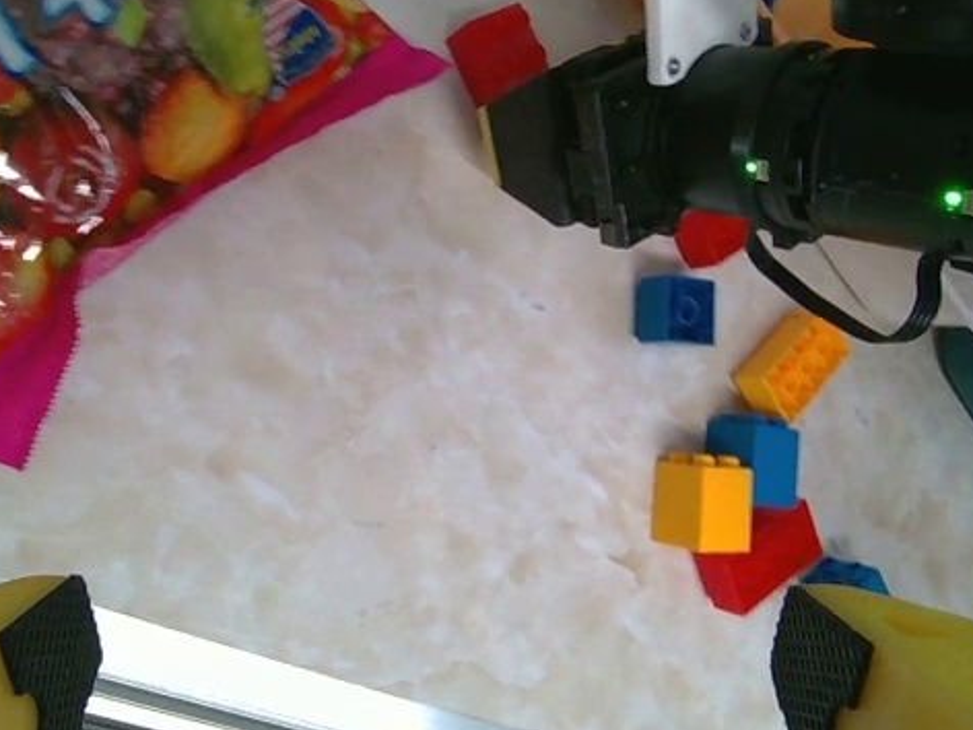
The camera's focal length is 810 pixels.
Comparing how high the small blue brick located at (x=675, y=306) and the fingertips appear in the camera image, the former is higher.
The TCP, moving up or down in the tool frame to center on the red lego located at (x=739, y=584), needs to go 207 mm down.
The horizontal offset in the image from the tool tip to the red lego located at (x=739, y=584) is 144 mm right.
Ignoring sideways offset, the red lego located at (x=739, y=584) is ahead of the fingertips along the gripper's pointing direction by 222 mm.
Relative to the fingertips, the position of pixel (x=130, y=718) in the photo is lower.
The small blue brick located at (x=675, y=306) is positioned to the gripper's right.
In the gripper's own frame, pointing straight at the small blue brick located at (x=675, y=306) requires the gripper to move down.
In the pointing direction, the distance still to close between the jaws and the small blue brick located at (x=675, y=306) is 274 mm.
